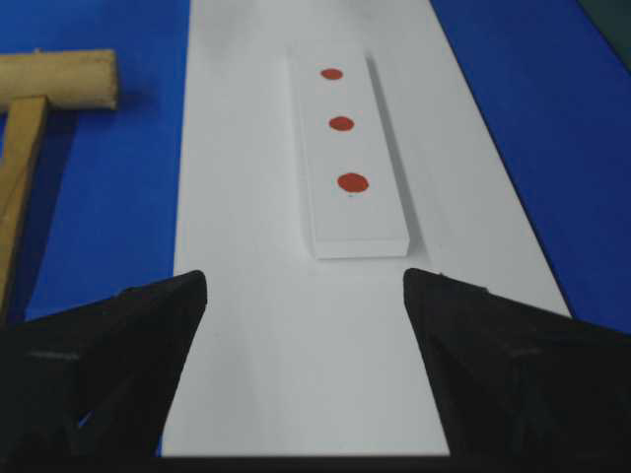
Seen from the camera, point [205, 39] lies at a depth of 549 millimetres.
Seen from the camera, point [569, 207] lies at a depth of 424 millimetres.
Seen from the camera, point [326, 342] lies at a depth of 347 millimetres.
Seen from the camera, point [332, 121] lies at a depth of 452 millimetres.
